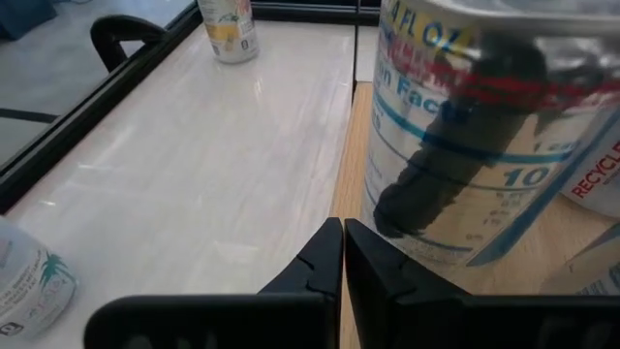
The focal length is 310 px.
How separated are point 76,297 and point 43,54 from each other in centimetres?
234.0

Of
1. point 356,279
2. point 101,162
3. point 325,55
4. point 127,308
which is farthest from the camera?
point 325,55

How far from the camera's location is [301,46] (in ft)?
1.361

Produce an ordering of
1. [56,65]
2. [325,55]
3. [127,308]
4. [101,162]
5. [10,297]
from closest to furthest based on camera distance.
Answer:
[127,308], [10,297], [101,162], [325,55], [56,65]

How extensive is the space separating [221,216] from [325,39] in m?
0.294

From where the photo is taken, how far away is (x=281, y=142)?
299 mm

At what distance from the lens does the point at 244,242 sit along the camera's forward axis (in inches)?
9.14

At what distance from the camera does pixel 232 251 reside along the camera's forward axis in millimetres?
228

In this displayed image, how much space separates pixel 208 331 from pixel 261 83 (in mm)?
353

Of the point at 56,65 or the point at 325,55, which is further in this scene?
the point at 56,65

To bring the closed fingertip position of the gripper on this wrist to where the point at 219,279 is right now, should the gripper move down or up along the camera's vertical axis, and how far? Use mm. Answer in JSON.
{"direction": "down", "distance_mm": 51}

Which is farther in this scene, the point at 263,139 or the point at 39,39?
the point at 39,39

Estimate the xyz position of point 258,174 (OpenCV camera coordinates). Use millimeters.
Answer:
(-48, -2, 274)

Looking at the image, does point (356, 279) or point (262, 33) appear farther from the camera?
point (262, 33)

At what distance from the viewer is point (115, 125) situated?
12.64 inches

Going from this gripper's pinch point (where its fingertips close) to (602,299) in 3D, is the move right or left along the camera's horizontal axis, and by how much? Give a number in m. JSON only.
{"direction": "right", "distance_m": 0.023}

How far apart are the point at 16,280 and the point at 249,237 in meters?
0.130

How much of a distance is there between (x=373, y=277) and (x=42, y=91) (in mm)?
2121

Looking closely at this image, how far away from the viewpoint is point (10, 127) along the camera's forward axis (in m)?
1.417

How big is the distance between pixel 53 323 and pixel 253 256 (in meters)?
0.126

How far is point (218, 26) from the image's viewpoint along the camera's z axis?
353 millimetres

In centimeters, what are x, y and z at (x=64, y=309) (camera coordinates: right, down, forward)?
(-15.8, 8.4, 19.7)

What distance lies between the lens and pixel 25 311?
169 millimetres

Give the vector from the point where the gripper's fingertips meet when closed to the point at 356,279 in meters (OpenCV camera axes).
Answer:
(0.002, 0.008, -0.026)

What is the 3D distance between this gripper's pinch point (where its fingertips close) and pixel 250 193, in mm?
164

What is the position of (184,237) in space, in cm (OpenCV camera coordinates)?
(-9.7, 4.6, 23.7)

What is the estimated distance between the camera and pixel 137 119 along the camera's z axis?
0.327 meters
